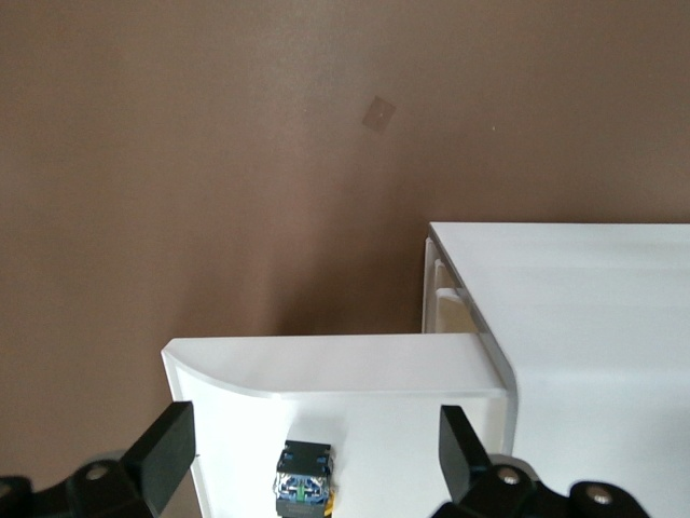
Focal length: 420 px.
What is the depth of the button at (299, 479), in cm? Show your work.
Actual span ≈ 3.7 cm
Edges: (275, 479), (331, 479)
Span in pixels = 331 − 275 = 56 px
Distance = focal length × actual span / span in pixels = 420 × 3.7 / 56 = 27.8 cm
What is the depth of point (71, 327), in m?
0.496
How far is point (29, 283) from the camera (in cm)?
47.8
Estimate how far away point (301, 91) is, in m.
0.407
